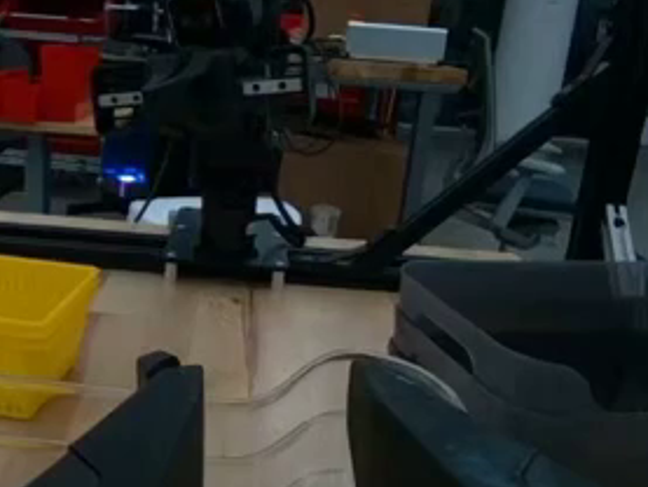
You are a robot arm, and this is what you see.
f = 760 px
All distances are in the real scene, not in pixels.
Point (36, 410) and point (64, 104) sit about 201 cm from each other.
Point (122, 268) and point (47, 394) sit about 30 cm from each other.
Point (281, 467) and point (17, 104) sit about 206 cm from each other.
Point (36, 410) appears at a camera distance of 47 cm.
From the lens, point (305, 413) is about 53 cm away.
